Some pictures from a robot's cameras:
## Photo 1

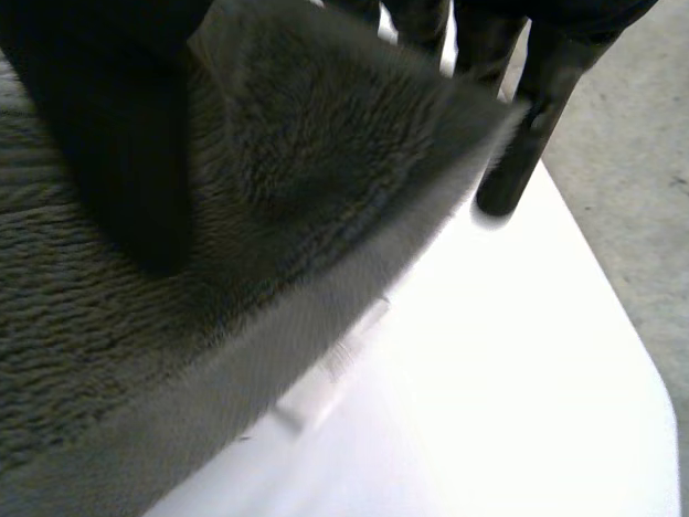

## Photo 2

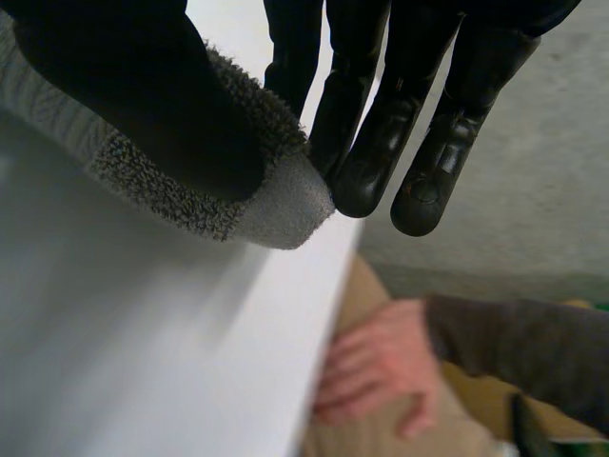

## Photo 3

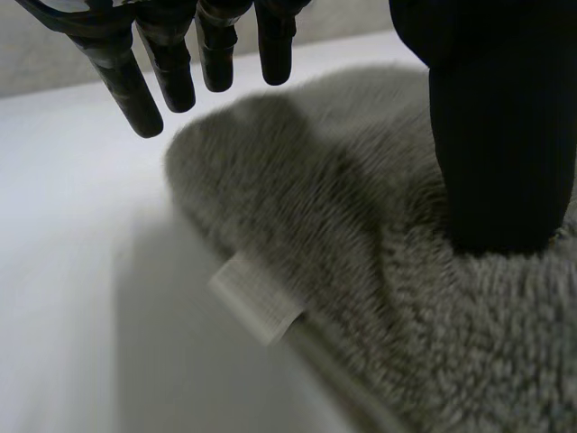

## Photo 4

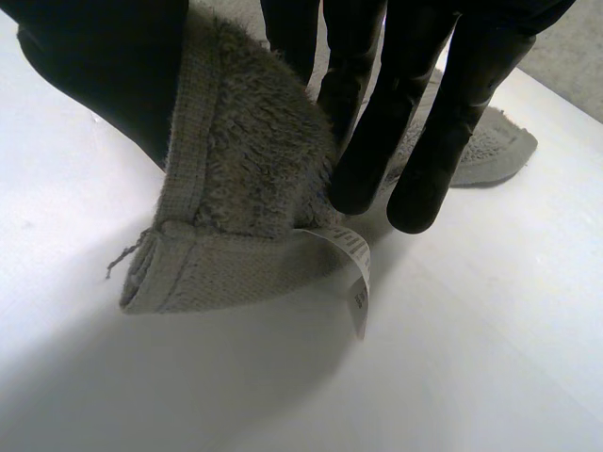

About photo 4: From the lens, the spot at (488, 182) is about 262 mm away.
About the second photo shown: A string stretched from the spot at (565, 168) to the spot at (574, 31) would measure 248 mm.
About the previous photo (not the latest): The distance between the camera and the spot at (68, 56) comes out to 552 mm.
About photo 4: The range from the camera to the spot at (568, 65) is 540 mm.
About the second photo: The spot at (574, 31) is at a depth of 505 mm.
